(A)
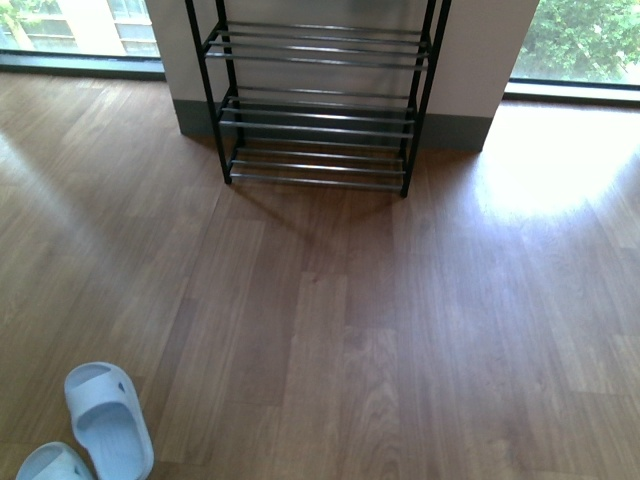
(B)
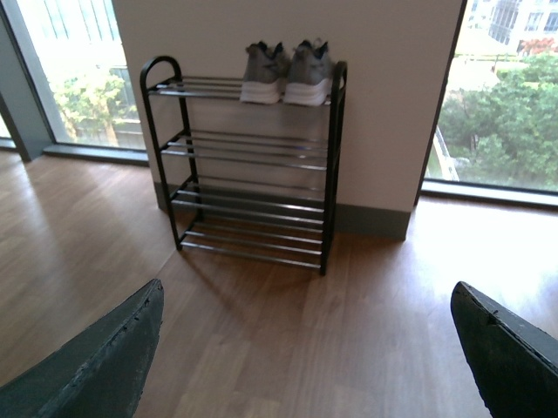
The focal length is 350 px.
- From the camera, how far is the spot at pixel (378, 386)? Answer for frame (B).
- 752 millimetres
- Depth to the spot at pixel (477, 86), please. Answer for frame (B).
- 1251 millimetres
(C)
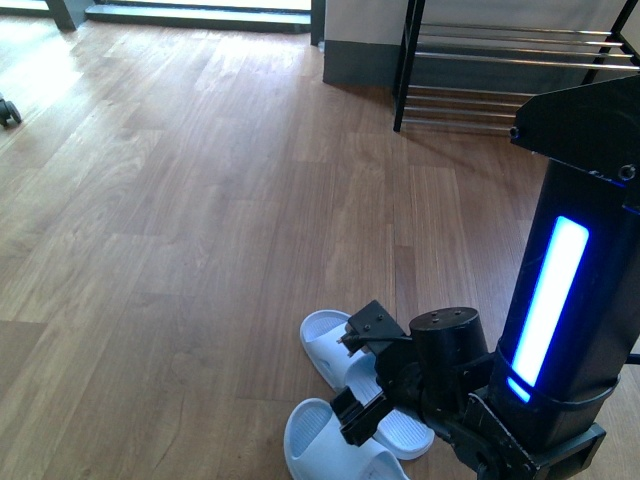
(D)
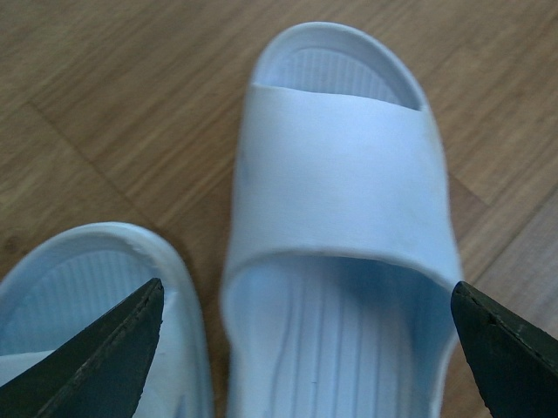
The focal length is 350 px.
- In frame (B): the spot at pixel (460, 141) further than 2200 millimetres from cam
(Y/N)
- N
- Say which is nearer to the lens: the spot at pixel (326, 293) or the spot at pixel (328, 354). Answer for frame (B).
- the spot at pixel (328, 354)
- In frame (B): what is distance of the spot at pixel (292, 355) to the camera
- 820 millimetres
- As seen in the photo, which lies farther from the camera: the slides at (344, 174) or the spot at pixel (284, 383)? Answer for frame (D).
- the spot at pixel (284, 383)
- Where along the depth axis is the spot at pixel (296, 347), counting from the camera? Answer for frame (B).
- 840 millimetres
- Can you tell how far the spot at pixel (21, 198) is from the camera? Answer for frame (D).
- 167 millimetres
